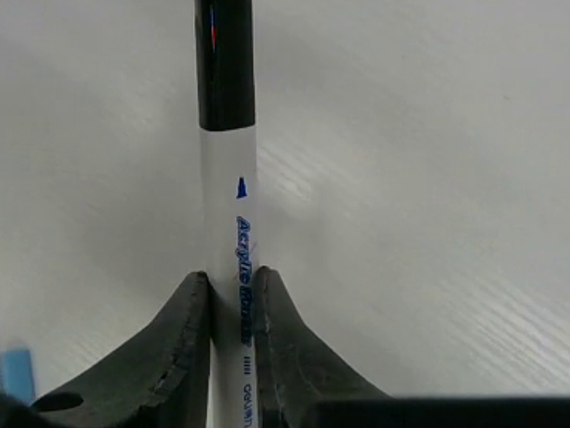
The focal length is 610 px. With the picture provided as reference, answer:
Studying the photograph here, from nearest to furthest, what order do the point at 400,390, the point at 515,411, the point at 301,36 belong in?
the point at 515,411 < the point at 400,390 < the point at 301,36

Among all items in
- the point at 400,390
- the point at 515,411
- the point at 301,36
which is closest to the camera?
the point at 515,411

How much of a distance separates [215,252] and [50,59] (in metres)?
0.21

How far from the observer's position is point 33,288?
0.28 metres

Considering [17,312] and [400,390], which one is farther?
[17,312]

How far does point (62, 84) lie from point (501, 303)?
226mm

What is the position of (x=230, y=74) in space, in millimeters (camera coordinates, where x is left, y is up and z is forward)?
(11, 29, 126)

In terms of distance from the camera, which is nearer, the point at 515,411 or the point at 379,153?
the point at 515,411

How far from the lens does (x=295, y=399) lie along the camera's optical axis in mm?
74

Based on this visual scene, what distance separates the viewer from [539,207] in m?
0.26

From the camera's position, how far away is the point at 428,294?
26.3 centimetres

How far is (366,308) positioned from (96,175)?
0.14m

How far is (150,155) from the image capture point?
284 millimetres

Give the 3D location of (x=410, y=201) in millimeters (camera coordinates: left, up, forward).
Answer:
(-54, 5, 268)

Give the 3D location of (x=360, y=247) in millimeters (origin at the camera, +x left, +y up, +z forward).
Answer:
(-33, -15, 269)

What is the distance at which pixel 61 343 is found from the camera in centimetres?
28.0

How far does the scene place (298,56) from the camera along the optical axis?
11.07 inches

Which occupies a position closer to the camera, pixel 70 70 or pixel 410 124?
pixel 410 124

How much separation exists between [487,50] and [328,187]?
92 mm

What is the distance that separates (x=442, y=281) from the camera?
0.26 metres

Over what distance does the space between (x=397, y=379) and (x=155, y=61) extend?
0.599 feet

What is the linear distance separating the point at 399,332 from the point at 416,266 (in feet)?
0.10

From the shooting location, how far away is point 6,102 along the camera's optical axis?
0.30m
